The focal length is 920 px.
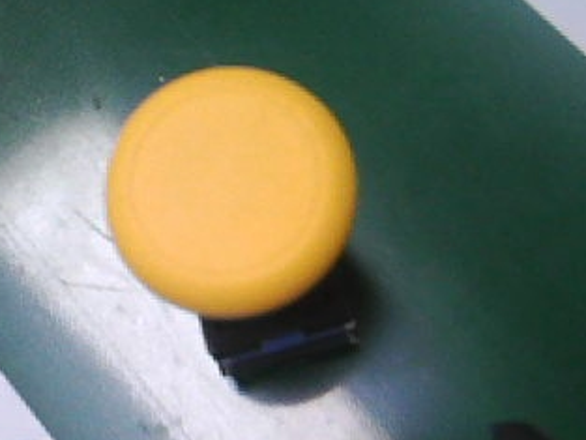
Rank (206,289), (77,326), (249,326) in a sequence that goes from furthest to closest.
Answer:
(77,326) → (249,326) → (206,289)

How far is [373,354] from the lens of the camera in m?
0.202

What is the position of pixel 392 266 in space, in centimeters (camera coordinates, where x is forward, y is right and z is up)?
(20.7, 2.2, -1.1)

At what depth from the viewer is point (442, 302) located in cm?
20.4

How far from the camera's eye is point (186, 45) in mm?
226

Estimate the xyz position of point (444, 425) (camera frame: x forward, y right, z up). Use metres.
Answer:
(0.196, 0.032, -0.044)

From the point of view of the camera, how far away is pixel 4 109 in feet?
0.732

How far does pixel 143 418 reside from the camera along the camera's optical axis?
20.1cm

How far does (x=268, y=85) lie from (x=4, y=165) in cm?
10.6

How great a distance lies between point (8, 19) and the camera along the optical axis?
23.1 centimetres

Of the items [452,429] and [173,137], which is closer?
[173,137]

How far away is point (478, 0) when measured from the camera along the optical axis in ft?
0.729

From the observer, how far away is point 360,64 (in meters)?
0.221

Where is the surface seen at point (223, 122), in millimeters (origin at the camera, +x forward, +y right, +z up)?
(134, -10, 14)

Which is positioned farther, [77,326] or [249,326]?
[77,326]

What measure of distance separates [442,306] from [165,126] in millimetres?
92

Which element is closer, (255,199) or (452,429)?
(255,199)

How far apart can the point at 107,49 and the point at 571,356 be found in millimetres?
130

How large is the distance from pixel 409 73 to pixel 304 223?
99 millimetres

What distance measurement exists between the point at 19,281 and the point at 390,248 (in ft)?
0.280

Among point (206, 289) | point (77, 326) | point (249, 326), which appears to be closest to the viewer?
point (206, 289)

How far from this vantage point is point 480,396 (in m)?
0.197
